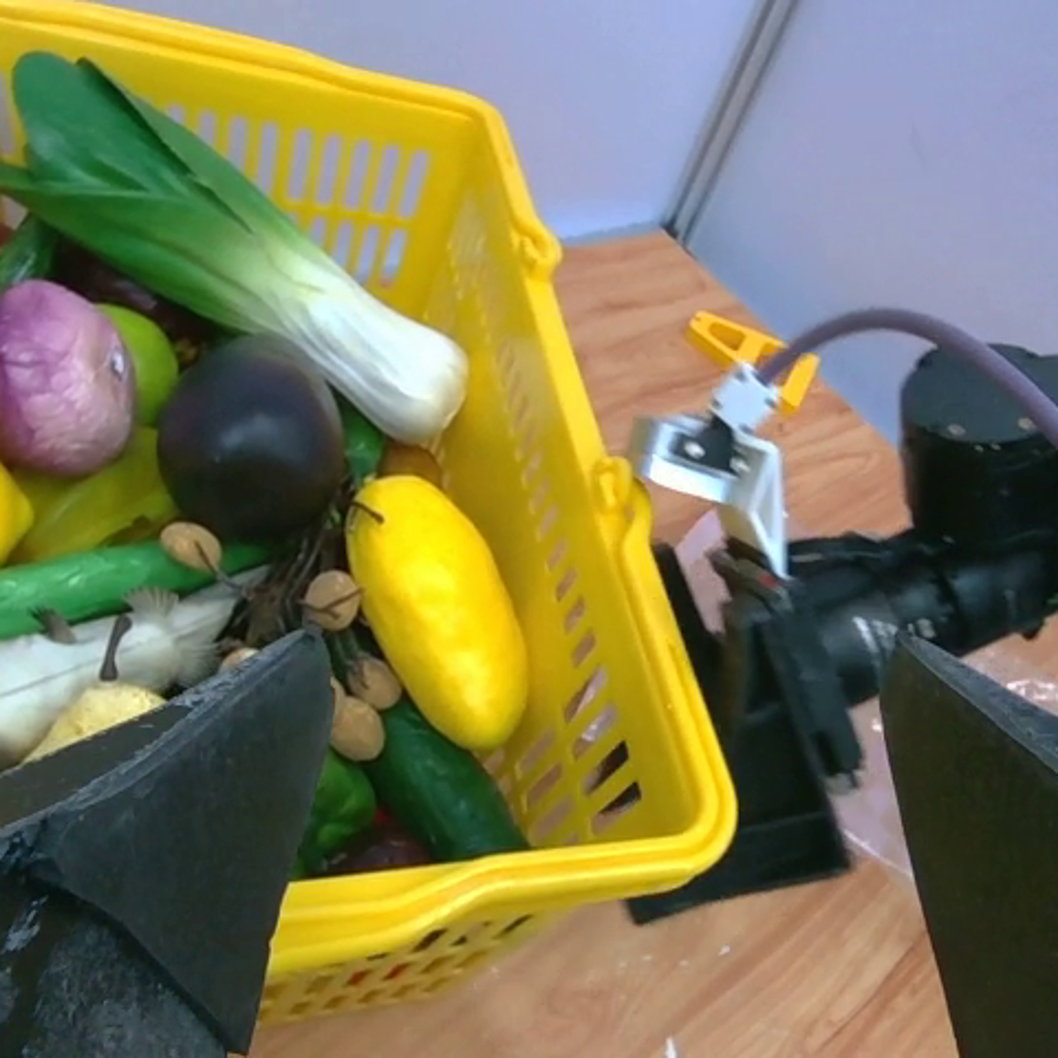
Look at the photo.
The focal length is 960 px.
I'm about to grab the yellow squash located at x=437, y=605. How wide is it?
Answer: 54 millimetres
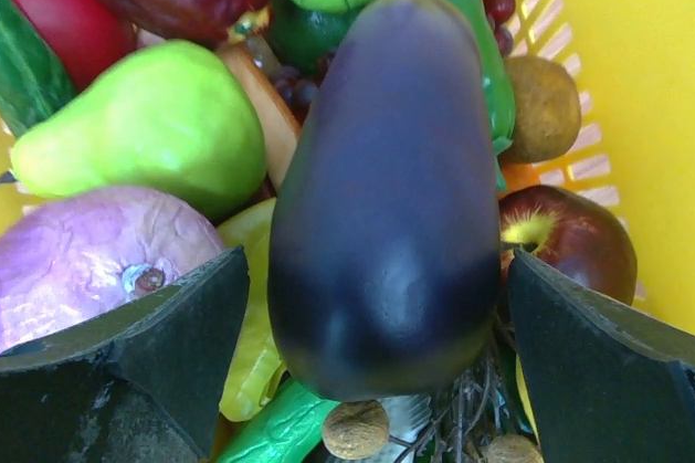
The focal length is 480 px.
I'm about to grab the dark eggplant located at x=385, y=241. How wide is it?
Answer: 65 millimetres
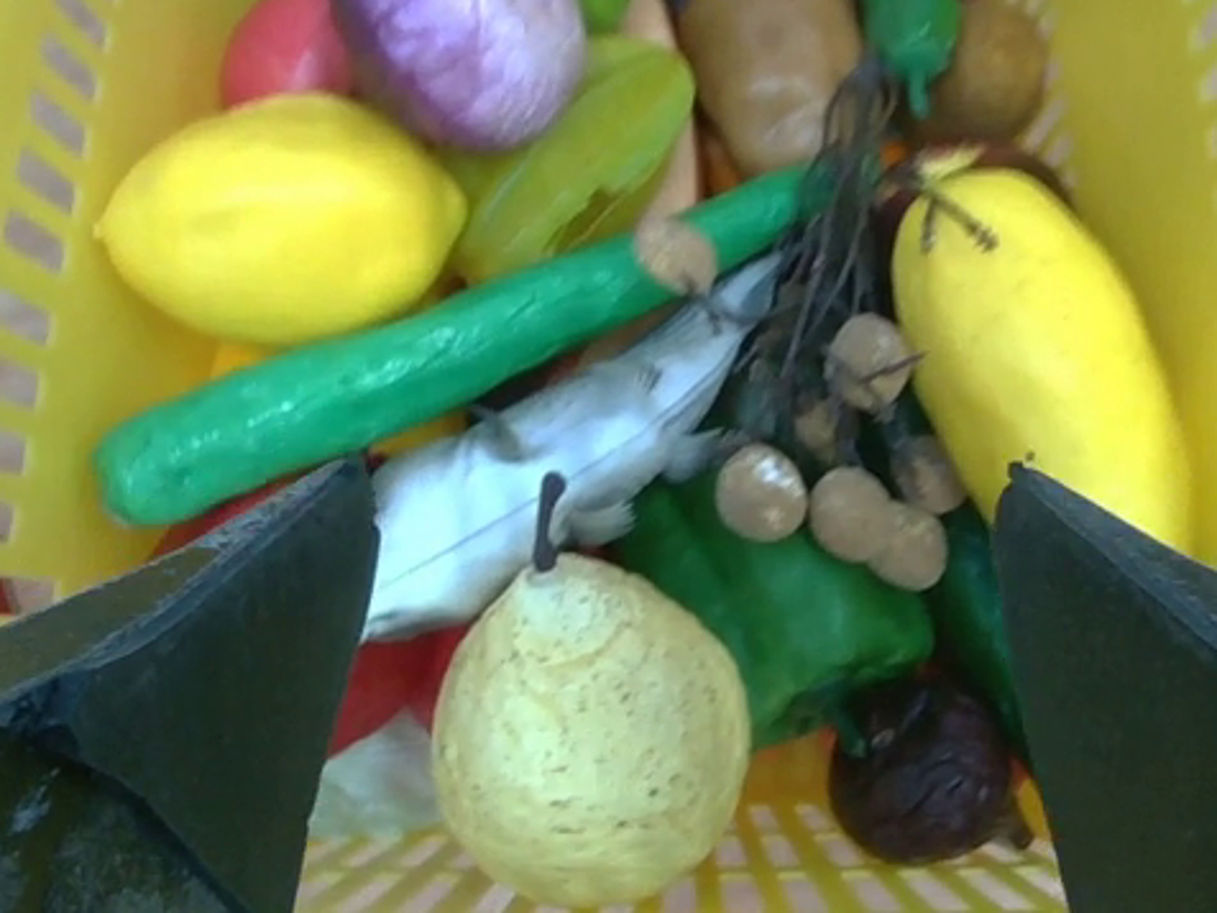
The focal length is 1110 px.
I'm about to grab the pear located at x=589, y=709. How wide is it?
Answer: 69 millimetres
